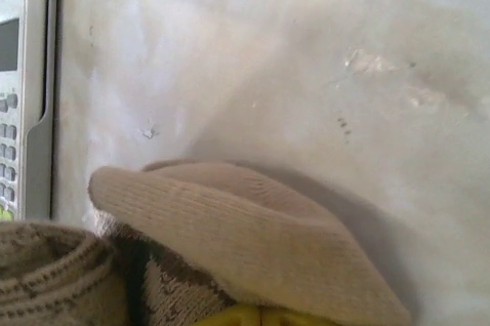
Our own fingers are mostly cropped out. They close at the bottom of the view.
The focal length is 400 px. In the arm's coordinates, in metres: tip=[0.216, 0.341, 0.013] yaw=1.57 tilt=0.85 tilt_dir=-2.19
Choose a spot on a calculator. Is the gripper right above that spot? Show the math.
Calculator: pixel (7, 84)
Where the gripper would land: (276, 316)
Gap right in the image: about -0.147 m
Gap up in the image: about 0.076 m
Image right, in the arm's axes = (cos(yaw), sin(yaw)) = (cos(1.57), sin(1.57)) = (0.001, 1.000)
Image up, in the arm's axes = (-sin(yaw), cos(yaw)) = (-1.000, 0.001)
Move = gap right * image right + gap up * image up = -0.147 * (0.001, 1.000) + 0.076 * (-1.000, 0.001) = (-0.076, -0.147) m
Target = tip + move = (0.216, 0.341) + (-0.076, -0.147) = (0.140, 0.194) m
Distance to move = sqrt((-0.076)^2 + (-0.147)^2) = 0.165 m
Lined up (within 0.02 m)? 0.165 >= 0.02, so no
